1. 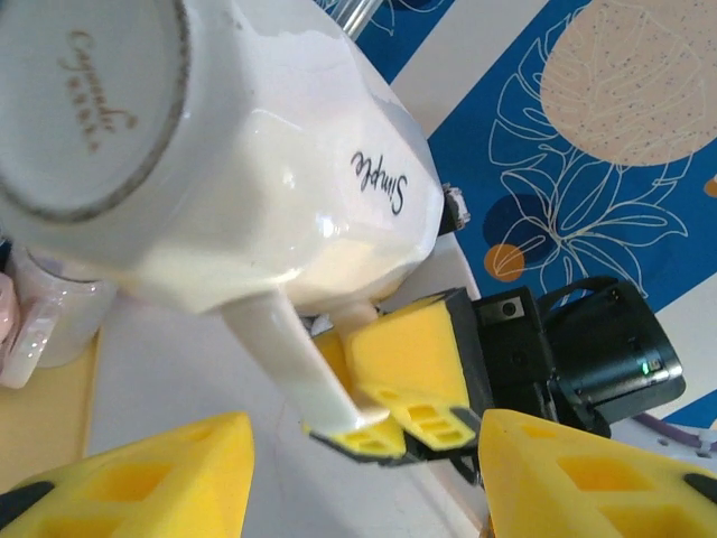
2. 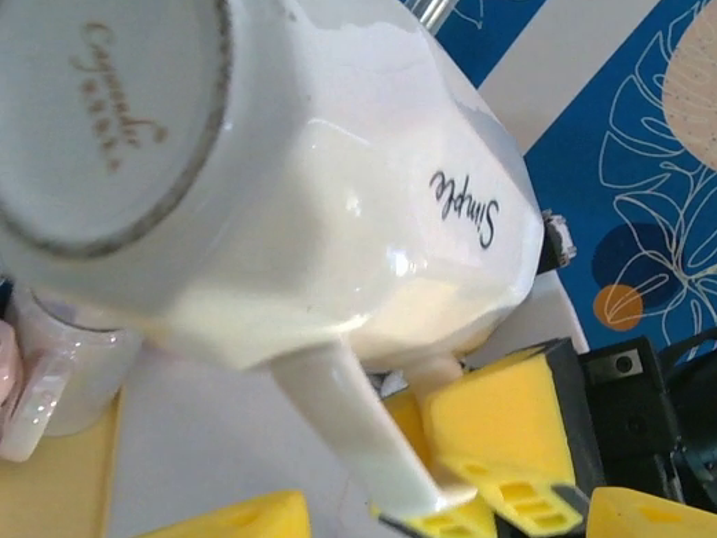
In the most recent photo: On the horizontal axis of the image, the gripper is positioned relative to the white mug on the right.
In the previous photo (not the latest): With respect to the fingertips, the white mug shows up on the left side of the frame.
